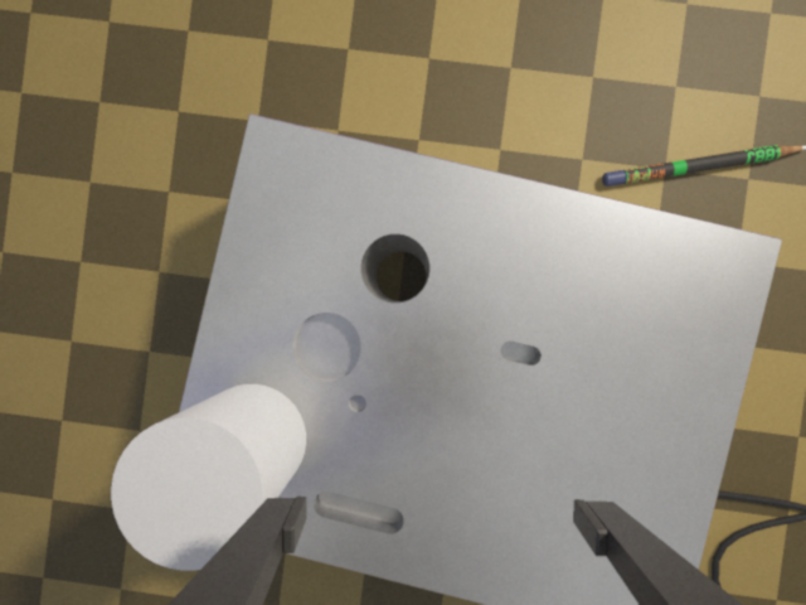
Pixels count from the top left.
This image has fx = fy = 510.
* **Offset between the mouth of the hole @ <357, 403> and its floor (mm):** 4
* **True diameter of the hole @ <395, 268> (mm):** 28
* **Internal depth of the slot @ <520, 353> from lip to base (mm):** 10
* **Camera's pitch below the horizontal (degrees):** 88
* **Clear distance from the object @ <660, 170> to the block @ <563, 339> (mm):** 27
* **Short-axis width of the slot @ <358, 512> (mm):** 11
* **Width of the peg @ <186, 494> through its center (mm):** 45
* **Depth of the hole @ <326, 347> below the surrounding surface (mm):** 6
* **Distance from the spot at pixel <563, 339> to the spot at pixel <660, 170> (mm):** 133
